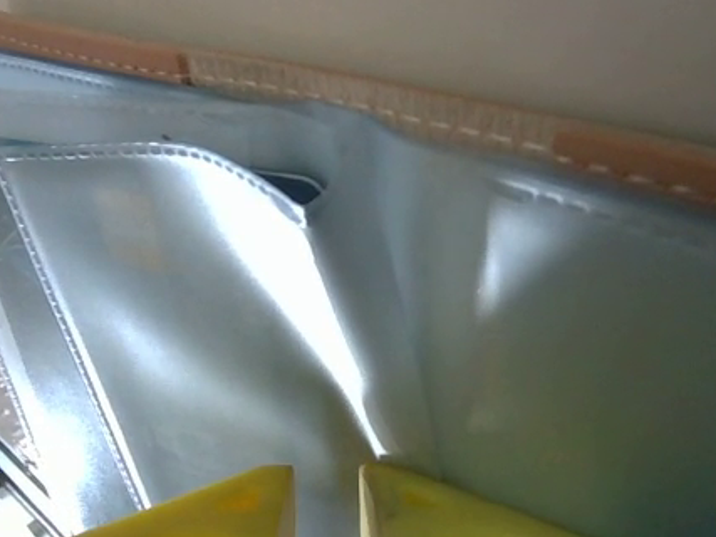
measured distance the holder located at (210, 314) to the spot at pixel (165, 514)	1.0 inches.
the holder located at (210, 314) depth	3.5 inches.
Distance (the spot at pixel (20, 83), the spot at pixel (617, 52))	3.4 inches.
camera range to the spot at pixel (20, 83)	3.8 inches.
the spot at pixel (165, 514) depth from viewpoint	2.9 inches.
